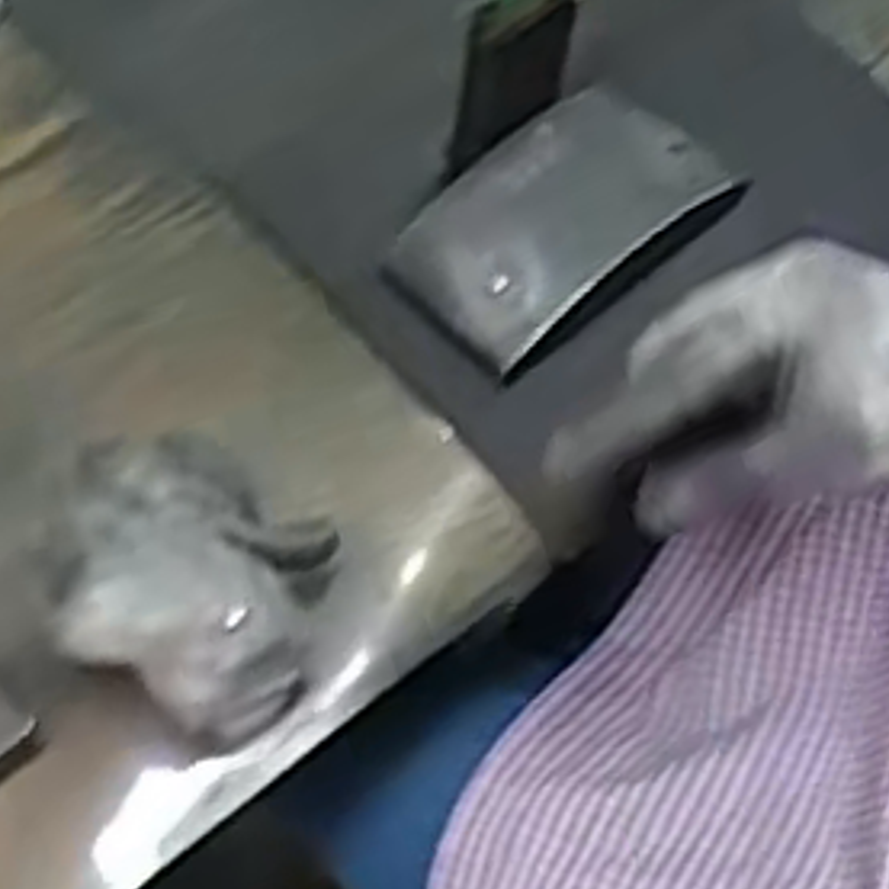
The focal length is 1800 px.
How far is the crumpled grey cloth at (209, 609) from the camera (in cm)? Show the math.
Edges: (54, 519), (308, 683)
Real span: about 8.8 cm
Span in the image = sqrt((308 - 54)^2 + (683 - 519)^2) = 302 px
Depth = focal length * real span / span in the image = 1800 * 8.8 / 302 = 52.5 cm
